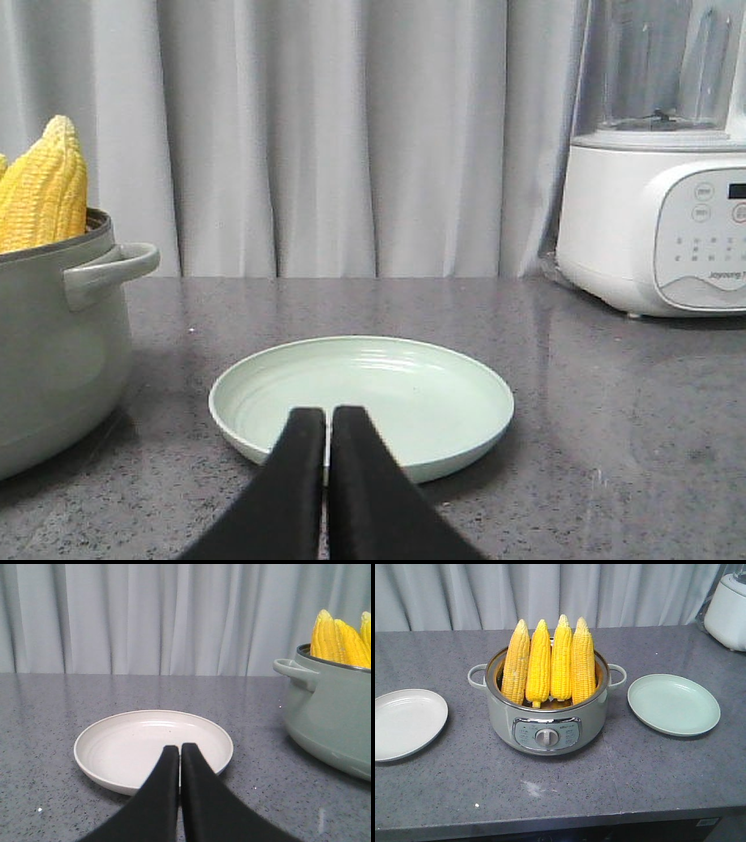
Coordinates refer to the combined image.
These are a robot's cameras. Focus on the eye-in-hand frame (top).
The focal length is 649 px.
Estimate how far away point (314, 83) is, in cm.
76.3
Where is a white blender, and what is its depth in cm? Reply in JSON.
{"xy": [663, 222], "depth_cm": 58.1}
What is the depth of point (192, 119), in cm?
78.1
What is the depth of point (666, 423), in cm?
44.1
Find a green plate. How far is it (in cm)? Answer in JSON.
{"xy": [422, 393], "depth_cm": 46.3}
